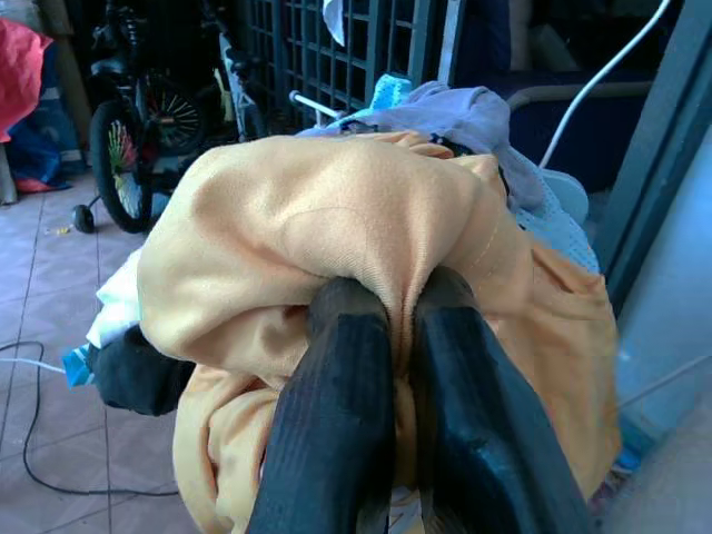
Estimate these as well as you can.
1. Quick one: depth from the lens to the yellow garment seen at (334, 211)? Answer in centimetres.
Approx. 8.7 centimetres
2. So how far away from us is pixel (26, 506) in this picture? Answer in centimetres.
Approx. 84.4 centimetres
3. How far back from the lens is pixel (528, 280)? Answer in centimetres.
Approx. 11.5 centimetres
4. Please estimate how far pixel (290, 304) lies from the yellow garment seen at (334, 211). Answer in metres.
Approx. 0.023 metres
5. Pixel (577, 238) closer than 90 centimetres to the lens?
Yes
